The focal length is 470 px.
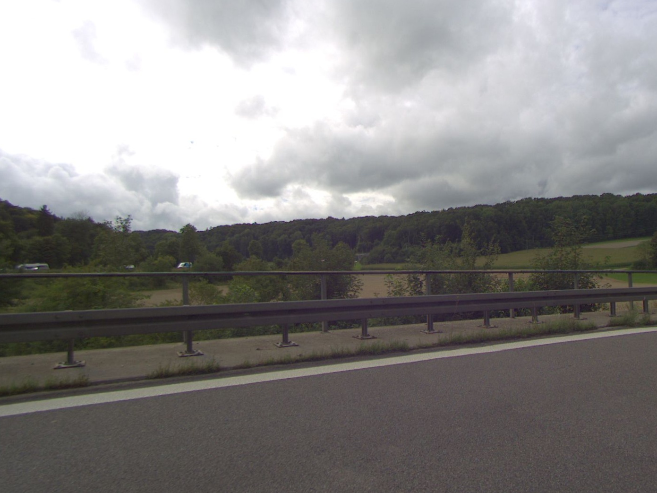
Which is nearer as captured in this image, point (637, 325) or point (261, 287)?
point (637, 325)

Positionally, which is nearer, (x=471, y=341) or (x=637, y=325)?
(x=471, y=341)

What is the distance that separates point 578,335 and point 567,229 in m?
8.22

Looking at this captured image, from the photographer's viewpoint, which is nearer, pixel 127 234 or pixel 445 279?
pixel 445 279

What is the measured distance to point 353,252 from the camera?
1909cm

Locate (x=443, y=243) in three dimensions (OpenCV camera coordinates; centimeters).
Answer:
(423, -11, 1664)

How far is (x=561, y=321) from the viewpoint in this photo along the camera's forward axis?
810 centimetres

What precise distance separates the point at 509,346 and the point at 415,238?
852cm

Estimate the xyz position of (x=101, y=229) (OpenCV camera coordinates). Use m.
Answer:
(-15.01, -1.06, 32.58)

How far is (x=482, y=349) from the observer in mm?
6565

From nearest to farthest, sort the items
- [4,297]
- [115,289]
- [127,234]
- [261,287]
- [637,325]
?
[637,325]
[261,287]
[115,289]
[127,234]
[4,297]

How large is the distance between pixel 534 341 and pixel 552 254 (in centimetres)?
860

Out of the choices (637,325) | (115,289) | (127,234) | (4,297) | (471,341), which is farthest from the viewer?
(4,297)

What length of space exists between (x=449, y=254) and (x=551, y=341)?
978cm

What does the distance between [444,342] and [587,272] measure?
8.79m

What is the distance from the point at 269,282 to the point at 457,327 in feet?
45.7

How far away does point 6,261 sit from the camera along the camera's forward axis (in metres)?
63.4

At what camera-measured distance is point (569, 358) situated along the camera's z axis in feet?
19.6

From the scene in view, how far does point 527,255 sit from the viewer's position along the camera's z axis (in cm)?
1518

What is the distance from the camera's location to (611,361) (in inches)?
227

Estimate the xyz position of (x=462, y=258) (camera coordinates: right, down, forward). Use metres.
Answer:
(4.76, 0.40, 16.10)

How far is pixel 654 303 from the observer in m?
12.3

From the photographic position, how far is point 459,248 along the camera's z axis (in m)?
16.3
